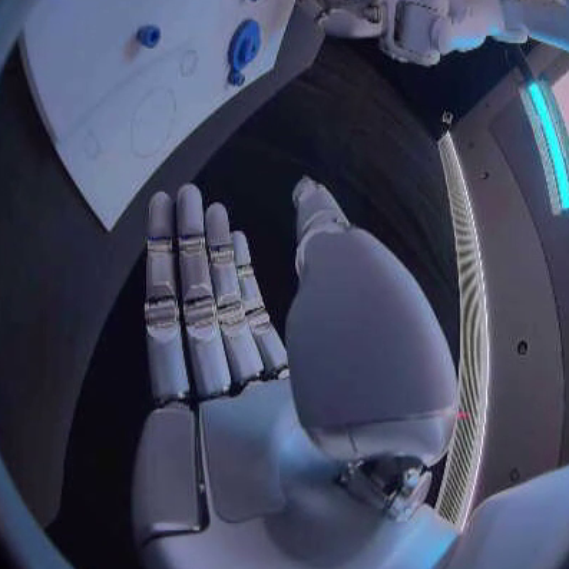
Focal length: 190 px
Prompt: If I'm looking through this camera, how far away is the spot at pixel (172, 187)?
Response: 271 millimeters.

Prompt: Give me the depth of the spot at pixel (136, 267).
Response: 257 millimeters.

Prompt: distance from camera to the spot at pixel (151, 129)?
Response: 146 millimeters.

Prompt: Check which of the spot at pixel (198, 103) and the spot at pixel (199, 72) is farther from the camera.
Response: The spot at pixel (198, 103).

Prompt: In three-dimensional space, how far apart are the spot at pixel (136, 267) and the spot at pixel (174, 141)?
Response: 168 millimeters.

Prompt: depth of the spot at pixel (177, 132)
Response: 189 millimeters.

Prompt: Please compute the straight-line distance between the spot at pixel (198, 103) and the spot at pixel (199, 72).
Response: 41 millimeters.

